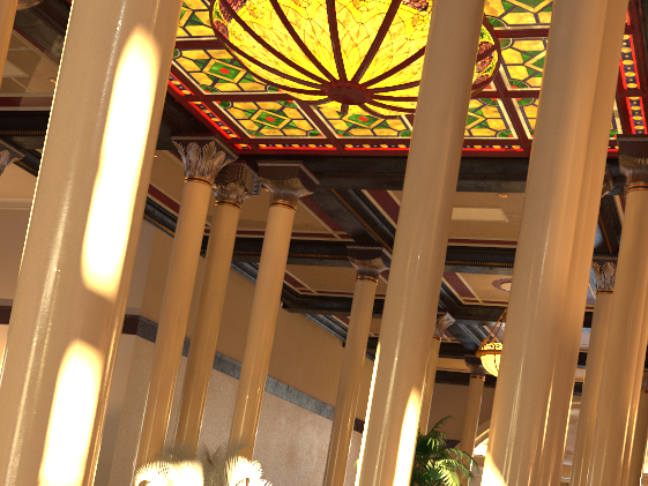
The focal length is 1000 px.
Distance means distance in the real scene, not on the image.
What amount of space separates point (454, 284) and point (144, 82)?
639 inches

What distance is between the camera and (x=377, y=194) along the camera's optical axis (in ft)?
50.1

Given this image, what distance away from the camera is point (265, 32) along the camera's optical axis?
10.3m

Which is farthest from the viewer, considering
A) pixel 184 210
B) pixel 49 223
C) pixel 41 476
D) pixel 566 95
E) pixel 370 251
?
pixel 370 251

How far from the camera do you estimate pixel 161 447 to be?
12.4 metres

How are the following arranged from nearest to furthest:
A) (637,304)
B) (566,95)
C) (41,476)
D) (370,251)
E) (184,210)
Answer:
(41,476) < (566,95) < (637,304) < (184,210) < (370,251)

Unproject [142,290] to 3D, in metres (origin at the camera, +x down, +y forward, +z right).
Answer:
(0.83, 17.48, -3.07)

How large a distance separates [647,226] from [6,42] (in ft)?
21.7

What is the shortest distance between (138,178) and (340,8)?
6.58 metres

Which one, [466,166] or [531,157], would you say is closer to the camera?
[531,157]

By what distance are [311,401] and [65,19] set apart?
14.2 m

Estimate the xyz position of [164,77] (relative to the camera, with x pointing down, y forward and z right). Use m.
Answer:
(-0.54, 3.60, -0.54)

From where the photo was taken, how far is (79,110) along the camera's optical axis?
341 cm

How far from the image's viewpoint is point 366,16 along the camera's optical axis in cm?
973

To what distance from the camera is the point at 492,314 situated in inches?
805

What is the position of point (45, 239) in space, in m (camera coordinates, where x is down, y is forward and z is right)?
(0.00, 3.30, -0.88)

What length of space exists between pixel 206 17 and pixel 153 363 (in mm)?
4206

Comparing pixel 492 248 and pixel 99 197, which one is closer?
pixel 99 197

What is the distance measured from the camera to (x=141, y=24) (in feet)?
11.5

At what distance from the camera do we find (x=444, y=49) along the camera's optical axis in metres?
6.97

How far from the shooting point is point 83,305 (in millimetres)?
3249

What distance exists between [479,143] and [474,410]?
12.1 meters

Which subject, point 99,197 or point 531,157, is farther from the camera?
point 531,157
